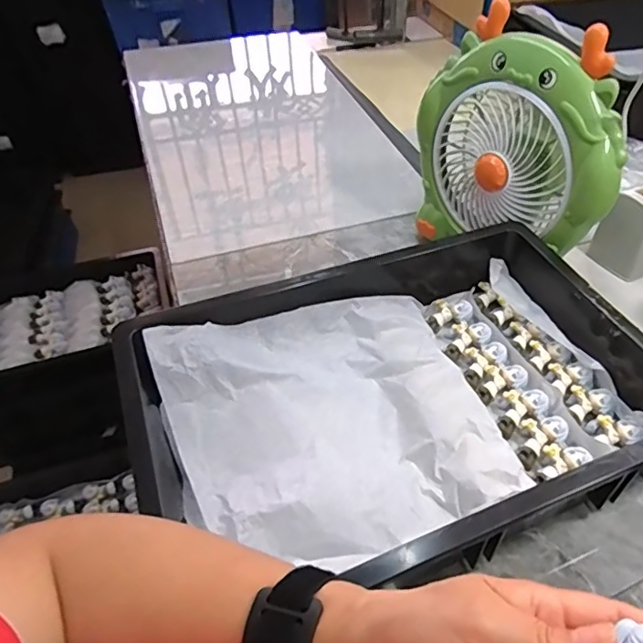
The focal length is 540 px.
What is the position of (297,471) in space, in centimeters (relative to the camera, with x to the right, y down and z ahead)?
(-1.7, 11.9, 42.2)

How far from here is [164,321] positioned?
53.6 centimetres

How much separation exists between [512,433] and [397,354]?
0.442ft

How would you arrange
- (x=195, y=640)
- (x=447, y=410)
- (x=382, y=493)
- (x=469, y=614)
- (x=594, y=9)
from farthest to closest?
1. (x=594, y=9)
2. (x=447, y=410)
3. (x=382, y=493)
4. (x=195, y=640)
5. (x=469, y=614)

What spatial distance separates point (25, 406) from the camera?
4.439 ft

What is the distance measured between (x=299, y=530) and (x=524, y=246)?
0.387m

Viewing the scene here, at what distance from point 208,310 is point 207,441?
5.33 inches

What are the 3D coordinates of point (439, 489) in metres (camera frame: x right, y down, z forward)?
(0.101, 0.143, 0.443)

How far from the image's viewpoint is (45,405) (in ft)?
4.461

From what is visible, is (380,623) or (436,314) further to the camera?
(436,314)

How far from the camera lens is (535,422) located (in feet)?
1.571

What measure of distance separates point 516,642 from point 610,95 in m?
0.475

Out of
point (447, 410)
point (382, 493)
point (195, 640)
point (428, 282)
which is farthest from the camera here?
point (428, 282)

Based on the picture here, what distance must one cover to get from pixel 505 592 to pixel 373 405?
0.286 m

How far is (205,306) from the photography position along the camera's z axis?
0.545 m

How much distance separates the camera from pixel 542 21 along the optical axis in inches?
38.44

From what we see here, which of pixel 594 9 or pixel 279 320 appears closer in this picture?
pixel 279 320

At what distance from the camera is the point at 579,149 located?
505 mm

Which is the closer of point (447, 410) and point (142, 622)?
point (142, 622)

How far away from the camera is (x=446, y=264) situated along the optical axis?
635mm

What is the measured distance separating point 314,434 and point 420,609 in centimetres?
23.2

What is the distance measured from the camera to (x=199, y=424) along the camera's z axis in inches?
19.02

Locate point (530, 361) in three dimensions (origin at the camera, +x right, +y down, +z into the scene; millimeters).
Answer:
(216, 42, 532)
